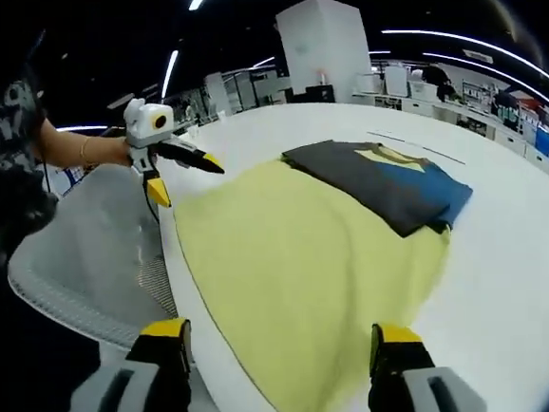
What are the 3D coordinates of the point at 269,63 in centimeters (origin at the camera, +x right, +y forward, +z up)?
(-15.6, 449.7, 396.6)

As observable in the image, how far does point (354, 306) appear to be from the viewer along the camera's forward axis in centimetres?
13.3

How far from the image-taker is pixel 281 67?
2843mm

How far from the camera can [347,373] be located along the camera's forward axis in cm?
9.0

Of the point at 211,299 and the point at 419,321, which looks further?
the point at 211,299

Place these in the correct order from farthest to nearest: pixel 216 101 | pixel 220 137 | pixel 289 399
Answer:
1. pixel 216 101
2. pixel 220 137
3. pixel 289 399

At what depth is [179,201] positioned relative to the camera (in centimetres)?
37.1

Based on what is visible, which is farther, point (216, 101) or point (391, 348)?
point (216, 101)

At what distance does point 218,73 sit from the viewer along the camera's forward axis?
445.0 cm

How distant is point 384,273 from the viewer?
0.149 m

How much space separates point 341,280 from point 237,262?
10.6cm

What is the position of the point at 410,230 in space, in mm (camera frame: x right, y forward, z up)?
(148, 181, -22)

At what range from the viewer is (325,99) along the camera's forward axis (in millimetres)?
2390

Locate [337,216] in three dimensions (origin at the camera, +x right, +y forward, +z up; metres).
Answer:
(0.074, 0.226, -0.012)

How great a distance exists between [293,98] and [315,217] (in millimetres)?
3126

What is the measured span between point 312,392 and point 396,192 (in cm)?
25.1

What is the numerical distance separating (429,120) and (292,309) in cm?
99.2

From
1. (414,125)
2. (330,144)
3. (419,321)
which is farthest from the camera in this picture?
(414,125)

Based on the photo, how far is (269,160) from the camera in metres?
0.418

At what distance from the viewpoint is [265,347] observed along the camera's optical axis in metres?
0.121

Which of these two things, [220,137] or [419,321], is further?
[220,137]

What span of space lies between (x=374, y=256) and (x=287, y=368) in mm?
125

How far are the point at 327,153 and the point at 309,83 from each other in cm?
279.1
